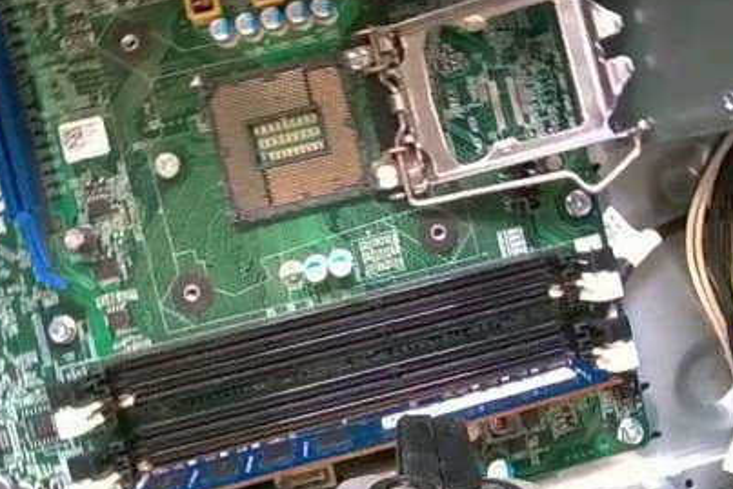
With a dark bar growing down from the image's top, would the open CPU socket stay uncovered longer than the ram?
No

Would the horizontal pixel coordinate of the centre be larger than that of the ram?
Yes

